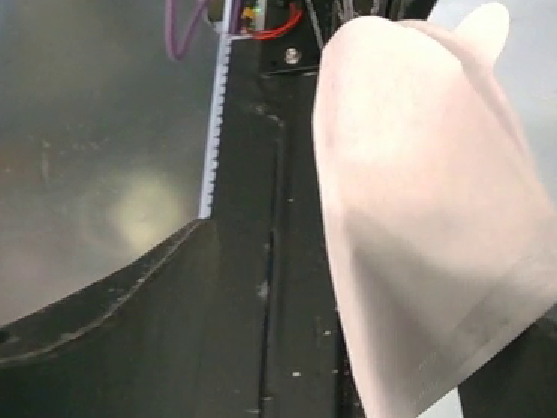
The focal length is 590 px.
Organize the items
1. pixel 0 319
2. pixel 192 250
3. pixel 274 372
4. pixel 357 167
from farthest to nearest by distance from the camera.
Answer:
pixel 0 319, pixel 274 372, pixel 192 250, pixel 357 167

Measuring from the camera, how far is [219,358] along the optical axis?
1.564ft

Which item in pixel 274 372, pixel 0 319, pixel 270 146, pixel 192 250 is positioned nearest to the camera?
pixel 192 250

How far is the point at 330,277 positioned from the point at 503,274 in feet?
1.24

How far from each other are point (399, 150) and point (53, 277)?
1.712ft

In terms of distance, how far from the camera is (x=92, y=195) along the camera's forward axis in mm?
578

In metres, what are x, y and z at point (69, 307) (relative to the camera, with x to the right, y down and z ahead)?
(-0.032, 0.015, 0.095)

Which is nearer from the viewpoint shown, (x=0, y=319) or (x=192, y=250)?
(x=192, y=250)

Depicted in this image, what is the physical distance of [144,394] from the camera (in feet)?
0.33

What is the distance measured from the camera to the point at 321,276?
466 mm

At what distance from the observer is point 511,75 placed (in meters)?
0.46

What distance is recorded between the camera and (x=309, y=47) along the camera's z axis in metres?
0.53

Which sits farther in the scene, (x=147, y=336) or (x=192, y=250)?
(x=192, y=250)

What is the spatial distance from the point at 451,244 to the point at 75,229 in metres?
0.53

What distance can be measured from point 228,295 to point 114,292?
0.39 meters

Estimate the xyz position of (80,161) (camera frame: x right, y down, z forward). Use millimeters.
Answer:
(-196, -49, 598)

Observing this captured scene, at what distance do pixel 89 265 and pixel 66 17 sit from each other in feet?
0.99

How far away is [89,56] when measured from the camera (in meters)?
0.64

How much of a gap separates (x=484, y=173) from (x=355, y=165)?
24mm

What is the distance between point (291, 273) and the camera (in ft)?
1.56

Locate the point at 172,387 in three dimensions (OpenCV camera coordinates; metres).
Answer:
(-0.020, 0.034, 0.116)

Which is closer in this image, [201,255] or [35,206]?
[201,255]

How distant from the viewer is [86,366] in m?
0.08
